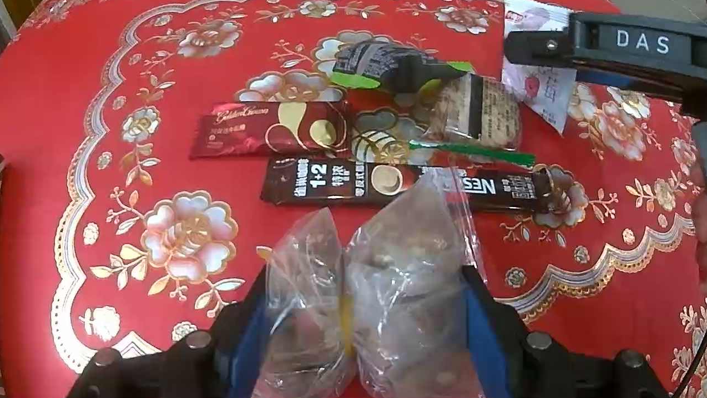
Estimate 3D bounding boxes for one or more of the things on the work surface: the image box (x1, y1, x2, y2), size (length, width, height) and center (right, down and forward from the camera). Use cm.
1. black green snack packet: [329, 41, 473, 94], [7.1, 3.2, 4.2], [2.3, -5.7, 16.7] cm

